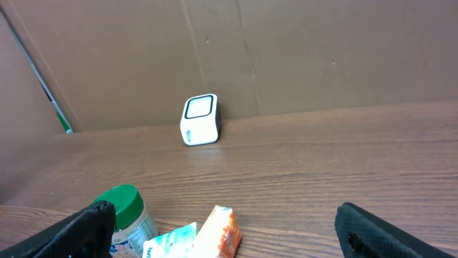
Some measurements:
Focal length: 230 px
The lateral and vertical move bringing the gripper in line with the teal packet is 69 millimeters to the left and 175 millimeters down.
The lateral and vertical move bringing the gripper in line with the jar is 112 millimeters to the left and 158 millimeters down.
Counting only the direction the gripper points, the jar is ahead of the jaw tips by 133 millimeters.
